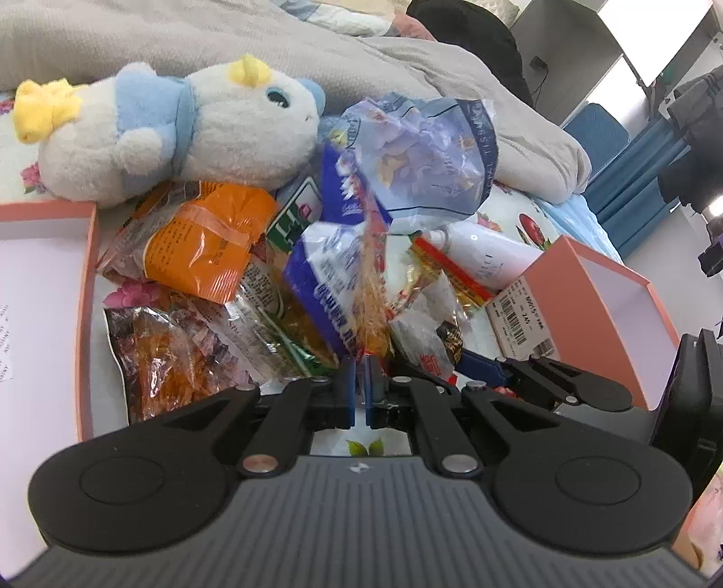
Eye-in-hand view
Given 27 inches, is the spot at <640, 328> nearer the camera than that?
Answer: Yes
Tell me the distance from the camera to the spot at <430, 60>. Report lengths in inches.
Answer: 23.7 inches.
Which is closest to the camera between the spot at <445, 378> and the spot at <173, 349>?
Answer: Going with the spot at <173, 349>.
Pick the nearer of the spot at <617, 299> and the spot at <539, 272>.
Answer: the spot at <539, 272>
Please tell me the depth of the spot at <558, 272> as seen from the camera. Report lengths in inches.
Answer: 10.4 inches or so.
